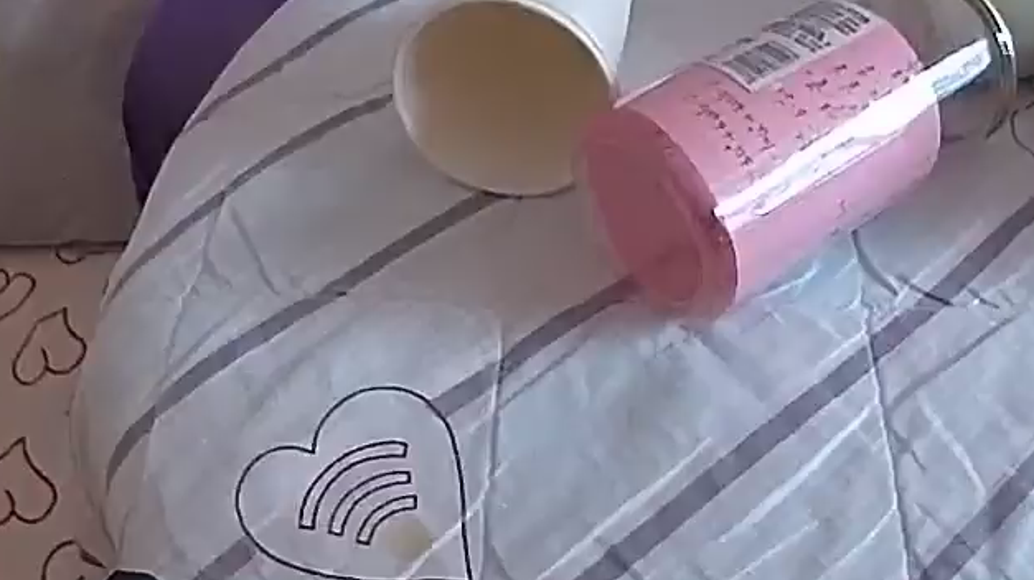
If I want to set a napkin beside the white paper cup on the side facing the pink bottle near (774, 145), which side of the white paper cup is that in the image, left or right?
Right.
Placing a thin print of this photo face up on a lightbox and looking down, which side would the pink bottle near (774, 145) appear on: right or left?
Right.
